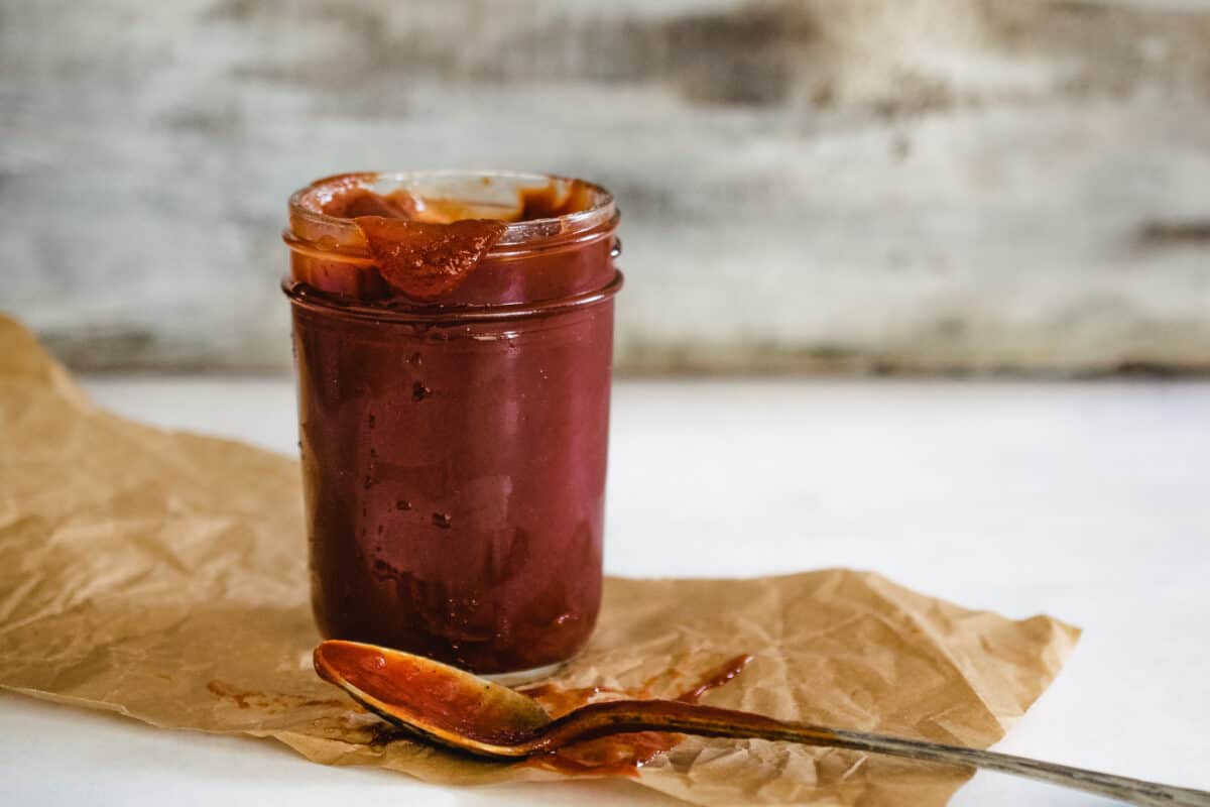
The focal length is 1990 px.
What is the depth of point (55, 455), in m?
0.544
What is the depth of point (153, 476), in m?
0.535
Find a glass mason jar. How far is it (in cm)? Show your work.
Position in the image: (458, 430)
Edge pixels: (447, 171), (465, 666)
Size in pixels = √((465 - 447)² + (666 - 171)²) = 495 px
True size ≈ 10.3 cm
Distance from the camera = focal length · true size / size in pixels = 1990 · 10.3 / 495 = 41.4 cm
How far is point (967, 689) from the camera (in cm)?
41.6
